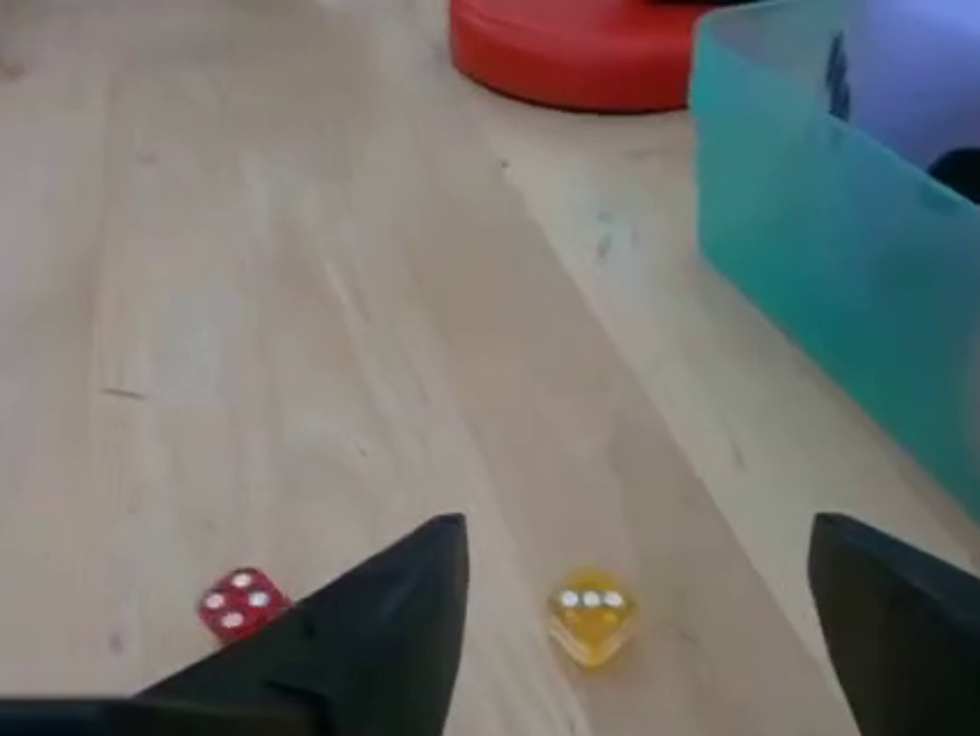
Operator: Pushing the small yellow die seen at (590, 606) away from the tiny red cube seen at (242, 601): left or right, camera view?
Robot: right
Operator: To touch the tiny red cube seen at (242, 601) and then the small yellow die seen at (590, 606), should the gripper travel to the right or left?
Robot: right
